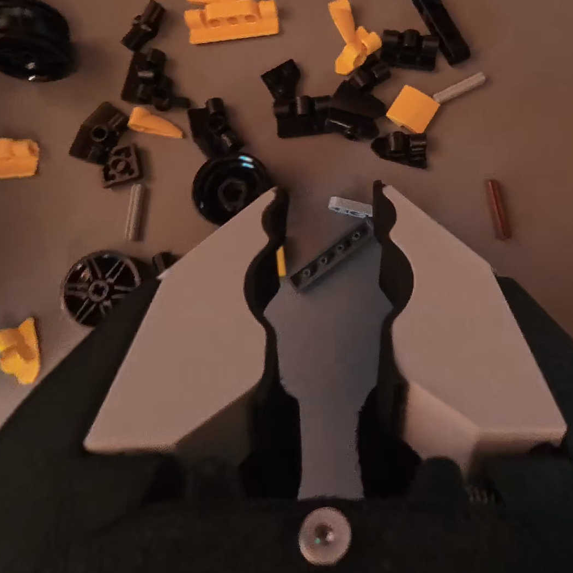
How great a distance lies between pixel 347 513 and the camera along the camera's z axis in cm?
5.6

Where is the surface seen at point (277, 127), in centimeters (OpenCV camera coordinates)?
(-0.3, -6.9, 18.1)

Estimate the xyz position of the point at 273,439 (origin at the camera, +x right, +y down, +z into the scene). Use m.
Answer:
(-0.003, 0.054, 0.170)

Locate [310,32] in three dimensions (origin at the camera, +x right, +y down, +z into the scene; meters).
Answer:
(0.012, -0.115, 0.184)

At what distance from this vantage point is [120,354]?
0.08 m

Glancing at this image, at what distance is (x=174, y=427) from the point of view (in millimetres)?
71

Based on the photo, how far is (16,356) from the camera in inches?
7.19

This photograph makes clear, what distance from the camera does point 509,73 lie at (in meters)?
0.17

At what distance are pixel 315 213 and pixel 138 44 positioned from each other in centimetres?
11.2

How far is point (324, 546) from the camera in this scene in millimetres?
57

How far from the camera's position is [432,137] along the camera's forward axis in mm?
170

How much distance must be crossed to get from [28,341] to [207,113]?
114 mm

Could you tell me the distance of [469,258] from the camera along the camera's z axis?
0.315 feet

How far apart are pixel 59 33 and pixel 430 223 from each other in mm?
179

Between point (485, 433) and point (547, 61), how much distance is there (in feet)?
0.57

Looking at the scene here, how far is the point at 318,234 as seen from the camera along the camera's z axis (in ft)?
0.57

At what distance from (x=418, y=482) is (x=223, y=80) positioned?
7.07 inches
